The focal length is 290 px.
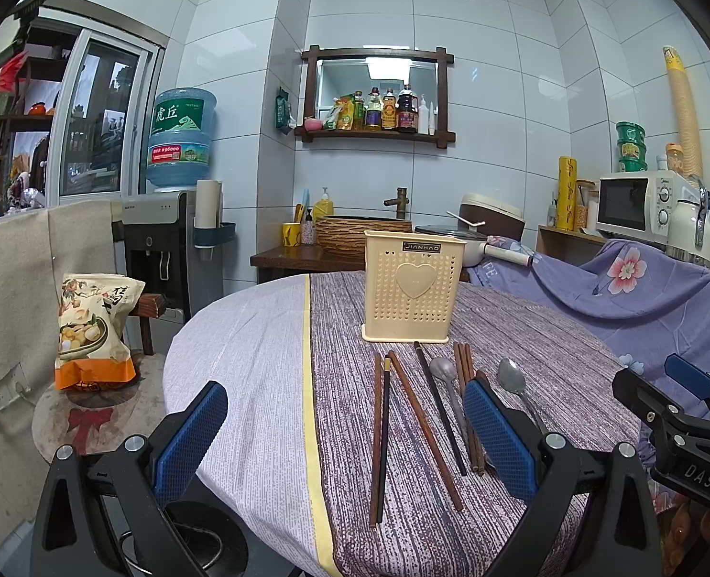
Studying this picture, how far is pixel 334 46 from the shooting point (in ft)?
3.85

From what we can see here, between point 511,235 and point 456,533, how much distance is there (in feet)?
3.97

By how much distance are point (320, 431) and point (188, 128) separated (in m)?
1.06

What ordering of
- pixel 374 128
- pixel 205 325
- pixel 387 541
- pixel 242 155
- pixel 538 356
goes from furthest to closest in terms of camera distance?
pixel 374 128 > pixel 242 155 > pixel 205 325 > pixel 538 356 > pixel 387 541

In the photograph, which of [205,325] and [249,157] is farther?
[249,157]

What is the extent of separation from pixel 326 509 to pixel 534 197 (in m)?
1.58

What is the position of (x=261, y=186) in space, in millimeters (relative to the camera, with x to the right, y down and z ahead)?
(-368, -408, 1078)

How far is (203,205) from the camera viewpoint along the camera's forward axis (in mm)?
855

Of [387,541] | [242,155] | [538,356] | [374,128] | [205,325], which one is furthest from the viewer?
[374,128]

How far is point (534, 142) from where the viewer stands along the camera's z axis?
46.32 inches

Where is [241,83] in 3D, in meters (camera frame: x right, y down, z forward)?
(-0.458, -0.848, 0.922)

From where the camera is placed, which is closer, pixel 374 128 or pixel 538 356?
pixel 538 356

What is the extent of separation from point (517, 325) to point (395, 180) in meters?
1.04

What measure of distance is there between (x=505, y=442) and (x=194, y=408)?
3.99 inches

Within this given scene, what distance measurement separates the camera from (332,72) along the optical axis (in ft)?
4.05

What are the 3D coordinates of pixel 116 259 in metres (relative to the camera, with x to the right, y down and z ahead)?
(-0.917, -0.121, 0.854)

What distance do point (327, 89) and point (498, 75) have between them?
0.92 m

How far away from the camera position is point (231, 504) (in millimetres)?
155

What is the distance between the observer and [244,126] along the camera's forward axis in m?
0.97

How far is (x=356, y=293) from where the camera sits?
2.115ft

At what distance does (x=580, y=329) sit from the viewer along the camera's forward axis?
0.48m

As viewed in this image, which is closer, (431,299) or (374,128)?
(431,299)

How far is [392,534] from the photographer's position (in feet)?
0.46
